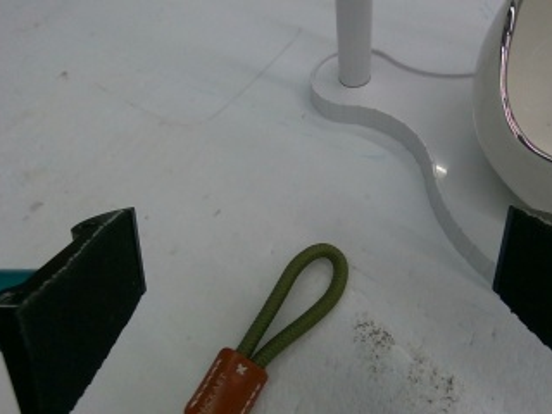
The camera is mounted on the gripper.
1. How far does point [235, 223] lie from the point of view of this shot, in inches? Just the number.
8.3
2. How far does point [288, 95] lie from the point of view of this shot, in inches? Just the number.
10.3
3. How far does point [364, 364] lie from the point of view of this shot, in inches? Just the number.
6.3
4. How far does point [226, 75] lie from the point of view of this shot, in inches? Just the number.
11.3
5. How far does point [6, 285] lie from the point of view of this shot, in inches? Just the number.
2.5
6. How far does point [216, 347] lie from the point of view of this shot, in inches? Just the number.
6.9
